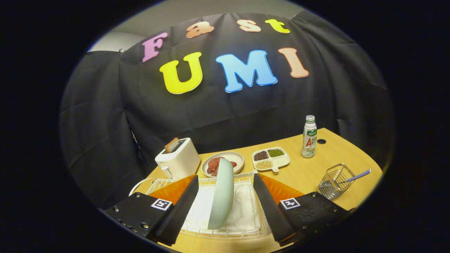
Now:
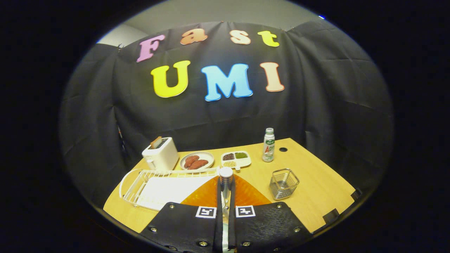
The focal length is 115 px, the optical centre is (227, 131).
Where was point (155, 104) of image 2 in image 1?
[169, 103]
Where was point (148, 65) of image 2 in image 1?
[155, 63]
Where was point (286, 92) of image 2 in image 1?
[311, 77]
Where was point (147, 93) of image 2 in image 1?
[158, 92]
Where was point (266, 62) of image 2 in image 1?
[283, 48]
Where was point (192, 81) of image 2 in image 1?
[207, 73]
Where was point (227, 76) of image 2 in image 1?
[245, 63]
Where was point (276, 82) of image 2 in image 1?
[300, 68]
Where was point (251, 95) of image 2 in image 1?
[276, 83]
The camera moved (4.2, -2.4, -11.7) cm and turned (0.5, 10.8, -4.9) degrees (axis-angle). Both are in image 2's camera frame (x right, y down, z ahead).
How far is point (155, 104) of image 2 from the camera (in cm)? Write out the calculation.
Same point in image 1: (169, 103)
Lens distortion: too large to triangulate
Depth ≈ 70.3 cm
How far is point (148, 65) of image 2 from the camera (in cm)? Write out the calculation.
Same point in image 1: (155, 63)
Lens distortion: too large to triangulate
Depth ≈ 60.2 cm
